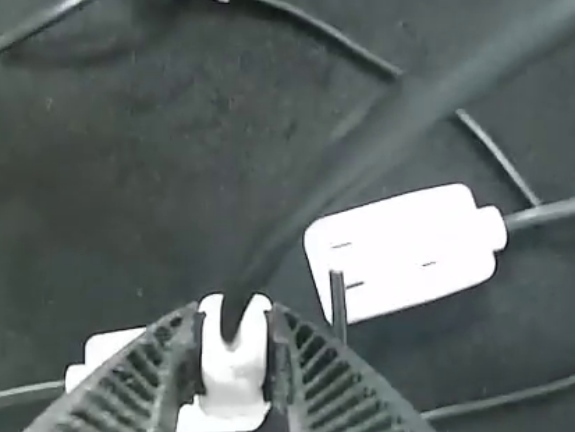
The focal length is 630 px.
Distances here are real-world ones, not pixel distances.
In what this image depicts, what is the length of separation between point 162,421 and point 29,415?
113 millimetres

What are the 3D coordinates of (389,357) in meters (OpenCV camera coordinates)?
(0.030, 0.042, 0.189)

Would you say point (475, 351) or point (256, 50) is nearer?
point (475, 351)

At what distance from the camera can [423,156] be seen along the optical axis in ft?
0.67

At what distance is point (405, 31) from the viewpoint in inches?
8.43

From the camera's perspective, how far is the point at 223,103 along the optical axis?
21.1cm

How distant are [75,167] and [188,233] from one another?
4.4 centimetres

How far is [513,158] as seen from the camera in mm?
202

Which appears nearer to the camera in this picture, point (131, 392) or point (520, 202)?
point (131, 392)

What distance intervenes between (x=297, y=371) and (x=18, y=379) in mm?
122

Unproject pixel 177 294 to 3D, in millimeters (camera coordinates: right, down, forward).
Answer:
(-34, 25, 197)

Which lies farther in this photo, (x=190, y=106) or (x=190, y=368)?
(x=190, y=106)

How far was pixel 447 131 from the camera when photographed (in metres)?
0.20

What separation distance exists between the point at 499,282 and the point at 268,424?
0.268 feet

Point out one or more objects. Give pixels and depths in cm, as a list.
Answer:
- white socket (403, 245): 17.8 cm
- white plug (234, 367): 12.0 cm
- desk (113, 170): 20.7 cm

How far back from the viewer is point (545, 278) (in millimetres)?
193

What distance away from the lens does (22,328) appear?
0.20 m

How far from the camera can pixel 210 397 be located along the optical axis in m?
0.12
